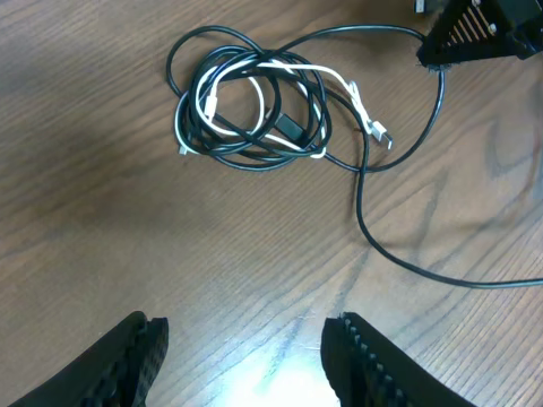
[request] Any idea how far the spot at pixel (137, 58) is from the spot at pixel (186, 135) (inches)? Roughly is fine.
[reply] 4
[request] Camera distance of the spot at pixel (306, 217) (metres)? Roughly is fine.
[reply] 0.33
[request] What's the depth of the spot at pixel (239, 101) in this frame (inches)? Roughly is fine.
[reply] 14
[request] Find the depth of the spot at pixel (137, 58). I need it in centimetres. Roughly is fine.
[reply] 34
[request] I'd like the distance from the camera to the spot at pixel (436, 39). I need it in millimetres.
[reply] 288
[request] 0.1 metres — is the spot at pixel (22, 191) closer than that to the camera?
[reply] No.
